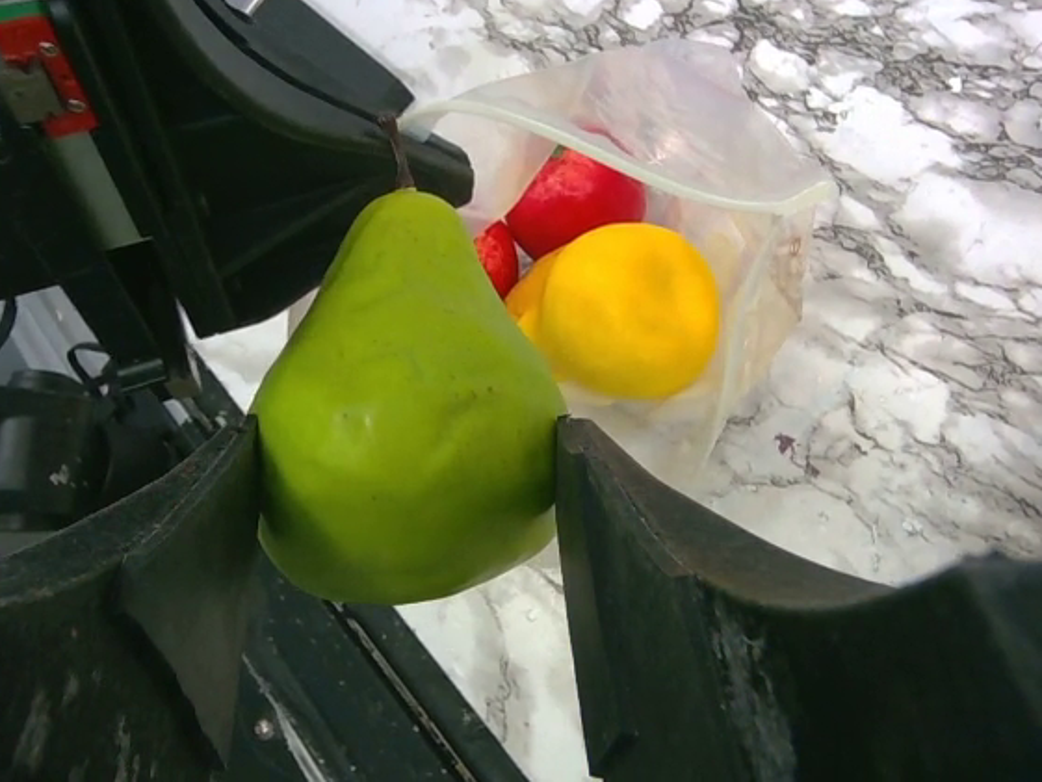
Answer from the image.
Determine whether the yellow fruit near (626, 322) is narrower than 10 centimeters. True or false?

true

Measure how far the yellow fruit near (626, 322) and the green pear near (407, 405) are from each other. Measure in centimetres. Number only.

15

